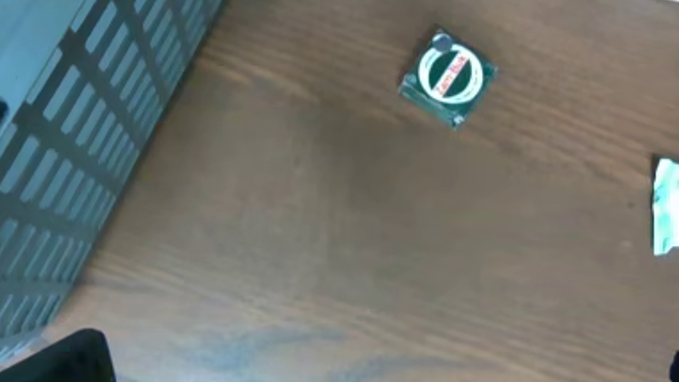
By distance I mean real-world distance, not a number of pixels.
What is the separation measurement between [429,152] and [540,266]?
0.135 m

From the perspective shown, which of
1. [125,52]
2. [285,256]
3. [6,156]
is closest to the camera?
[6,156]

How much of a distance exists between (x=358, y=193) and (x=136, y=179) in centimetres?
17.7

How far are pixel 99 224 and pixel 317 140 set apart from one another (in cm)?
17.7

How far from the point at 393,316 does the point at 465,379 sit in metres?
0.075

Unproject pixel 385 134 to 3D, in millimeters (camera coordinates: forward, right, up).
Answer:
(496, 40, 49)

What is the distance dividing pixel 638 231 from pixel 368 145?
249 mm

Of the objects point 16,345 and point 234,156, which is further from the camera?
point 234,156

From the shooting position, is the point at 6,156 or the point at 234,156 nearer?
the point at 6,156

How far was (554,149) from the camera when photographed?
503mm

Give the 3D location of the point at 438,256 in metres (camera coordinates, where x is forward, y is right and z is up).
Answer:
(0.478, 0.083, -0.054)

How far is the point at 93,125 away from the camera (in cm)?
32.2

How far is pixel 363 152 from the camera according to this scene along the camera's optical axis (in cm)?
49.2

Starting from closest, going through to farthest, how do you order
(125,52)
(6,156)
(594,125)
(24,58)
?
(24,58) < (6,156) < (125,52) < (594,125)

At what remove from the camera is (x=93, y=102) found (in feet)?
1.006

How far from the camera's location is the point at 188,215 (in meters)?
0.473

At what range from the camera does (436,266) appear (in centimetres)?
47.6

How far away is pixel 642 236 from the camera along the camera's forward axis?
49.1 centimetres

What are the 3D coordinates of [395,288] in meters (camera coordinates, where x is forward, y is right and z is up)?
(0.471, 0.046, -0.078)

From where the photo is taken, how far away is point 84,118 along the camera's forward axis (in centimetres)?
30.2

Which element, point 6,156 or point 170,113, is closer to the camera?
point 6,156

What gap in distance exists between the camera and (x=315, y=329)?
18.16 inches

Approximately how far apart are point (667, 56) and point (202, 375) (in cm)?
50.2
